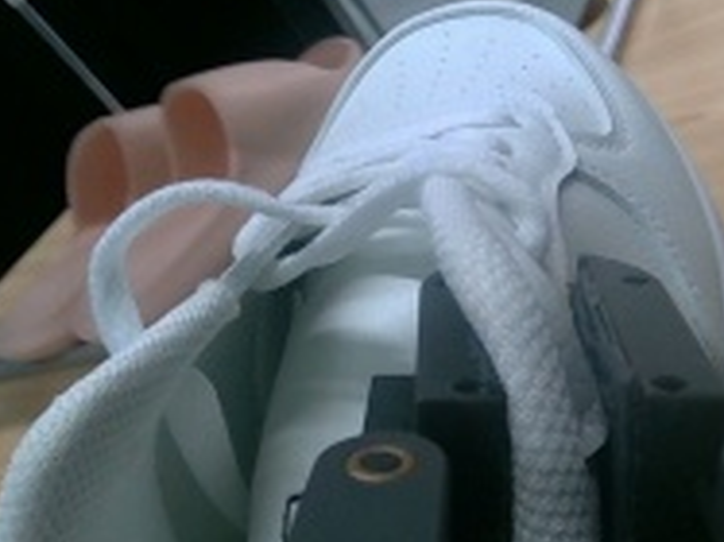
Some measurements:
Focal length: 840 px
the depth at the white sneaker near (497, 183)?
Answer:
Along the camera's viewing axis, the white sneaker near (497, 183) is 5.0 in out.
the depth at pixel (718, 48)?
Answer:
Along the camera's viewing axis, pixel (718, 48) is 13.8 in out.
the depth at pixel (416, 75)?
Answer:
Along the camera's viewing axis, pixel (416, 75) is 8.0 in out.
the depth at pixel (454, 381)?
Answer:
Along the camera's viewing axis, pixel (454, 381) is 3.3 in out.
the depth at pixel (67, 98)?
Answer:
Along the camera's viewing axis, pixel (67, 98) is 62.8 in out.
